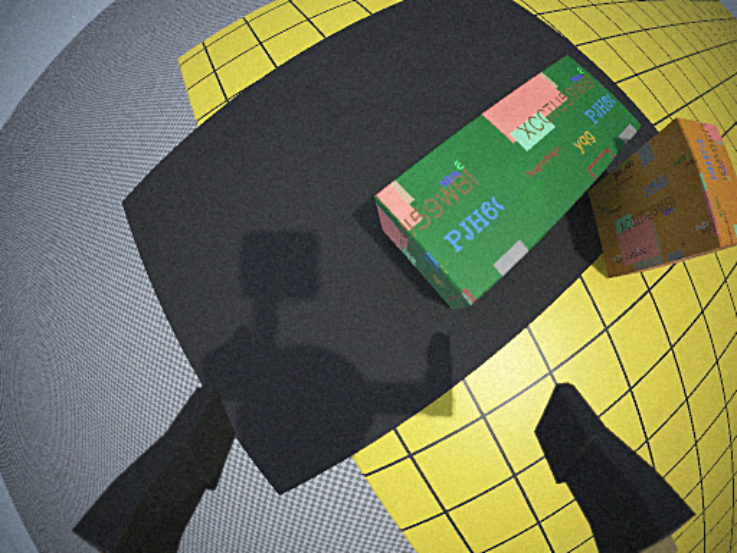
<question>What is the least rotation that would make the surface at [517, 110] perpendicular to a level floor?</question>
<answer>90 degrees.</answer>
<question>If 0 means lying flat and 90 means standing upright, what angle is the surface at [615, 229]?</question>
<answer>90 degrees.</answer>
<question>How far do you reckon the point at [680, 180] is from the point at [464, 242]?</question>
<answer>115 mm.</answer>
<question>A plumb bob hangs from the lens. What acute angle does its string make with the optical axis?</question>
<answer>10 degrees.</answer>
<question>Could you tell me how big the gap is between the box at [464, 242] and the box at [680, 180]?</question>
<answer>6 mm.</answer>
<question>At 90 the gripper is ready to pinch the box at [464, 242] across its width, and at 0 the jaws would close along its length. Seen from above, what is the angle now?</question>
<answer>40 degrees.</answer>
